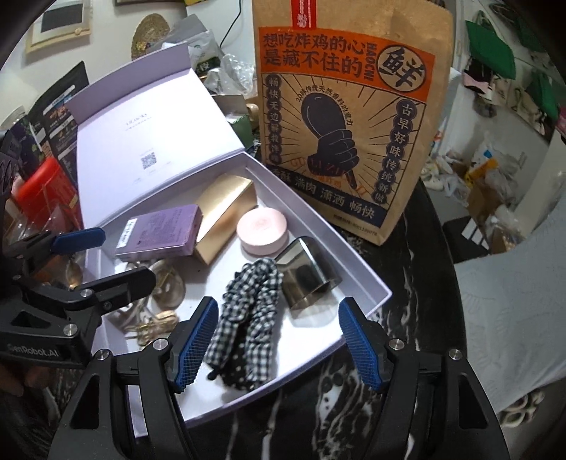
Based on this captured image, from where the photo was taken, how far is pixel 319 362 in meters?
0.15

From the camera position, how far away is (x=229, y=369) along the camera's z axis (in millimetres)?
129

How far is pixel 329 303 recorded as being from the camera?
0.18 metres

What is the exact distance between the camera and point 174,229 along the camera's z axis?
0.17 meters

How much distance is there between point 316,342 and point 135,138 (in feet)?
1.02

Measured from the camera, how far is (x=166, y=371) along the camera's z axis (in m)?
0.06

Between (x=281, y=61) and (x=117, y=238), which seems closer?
(x=281, y=61)

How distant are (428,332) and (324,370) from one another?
0.342ft

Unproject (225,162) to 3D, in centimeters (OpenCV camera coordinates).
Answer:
(-6.2, -9.1, 23.7)

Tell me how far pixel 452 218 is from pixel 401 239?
1400mm

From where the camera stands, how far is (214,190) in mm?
225

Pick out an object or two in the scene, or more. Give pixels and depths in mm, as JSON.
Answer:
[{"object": "purple carton", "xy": [159, 230], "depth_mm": 175}, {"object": "gold carton", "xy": [226, 209], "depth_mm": 208}, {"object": "tall brown paper bag", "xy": [354, 124], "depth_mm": 144}, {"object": "pink round compact", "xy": [264, 230], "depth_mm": 207}, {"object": "open lilac box", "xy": [375, 294], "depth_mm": 140}]

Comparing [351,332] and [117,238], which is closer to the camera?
[351,332]

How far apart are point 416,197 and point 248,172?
23.2cm

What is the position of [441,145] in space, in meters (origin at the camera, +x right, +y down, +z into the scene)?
(1.332, -0.789, 1.288)

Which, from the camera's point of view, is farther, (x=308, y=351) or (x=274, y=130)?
(x=274, y=130)

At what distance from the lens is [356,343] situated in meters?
0.09

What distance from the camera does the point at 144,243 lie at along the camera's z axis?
169 mm
